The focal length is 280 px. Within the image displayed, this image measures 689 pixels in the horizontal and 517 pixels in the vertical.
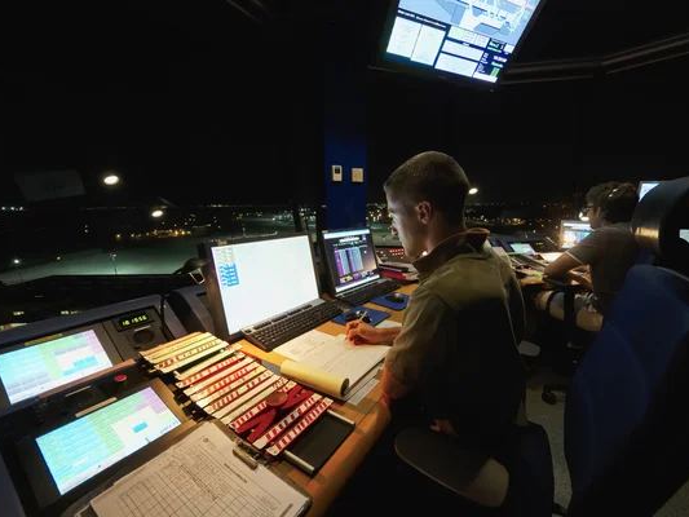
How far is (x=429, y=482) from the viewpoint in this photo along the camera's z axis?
0.77 meters

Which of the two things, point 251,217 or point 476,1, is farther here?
point 251,217

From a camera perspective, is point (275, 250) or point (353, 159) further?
point (353, 159)

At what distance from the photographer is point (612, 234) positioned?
2.11m

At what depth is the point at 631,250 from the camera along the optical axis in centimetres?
206

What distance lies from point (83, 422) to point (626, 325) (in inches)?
56.3

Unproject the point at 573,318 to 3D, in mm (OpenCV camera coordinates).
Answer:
(1778, 469, 2163)

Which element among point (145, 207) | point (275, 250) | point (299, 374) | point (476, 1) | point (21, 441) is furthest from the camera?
point (145, 207)

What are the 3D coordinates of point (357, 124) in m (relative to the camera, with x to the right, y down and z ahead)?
(0.11, -1.16, 2.45)

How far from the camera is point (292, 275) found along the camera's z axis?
150 centimetres

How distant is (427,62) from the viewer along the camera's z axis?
89.3 inches

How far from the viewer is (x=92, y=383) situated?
711 mm

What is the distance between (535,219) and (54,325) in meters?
5.70

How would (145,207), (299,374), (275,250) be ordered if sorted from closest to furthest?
(299,374) → (275,250) → (145,207)

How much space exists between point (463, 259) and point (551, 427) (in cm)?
192

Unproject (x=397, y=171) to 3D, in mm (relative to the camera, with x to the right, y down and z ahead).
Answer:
(218, -358, 1160)

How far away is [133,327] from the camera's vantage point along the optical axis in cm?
105

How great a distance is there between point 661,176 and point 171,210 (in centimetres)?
655

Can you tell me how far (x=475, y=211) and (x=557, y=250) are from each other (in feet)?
5.05

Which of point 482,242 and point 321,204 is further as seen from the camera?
point 321,204

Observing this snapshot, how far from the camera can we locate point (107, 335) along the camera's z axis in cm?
98

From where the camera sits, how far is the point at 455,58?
2330mm

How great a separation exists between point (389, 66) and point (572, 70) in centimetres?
270
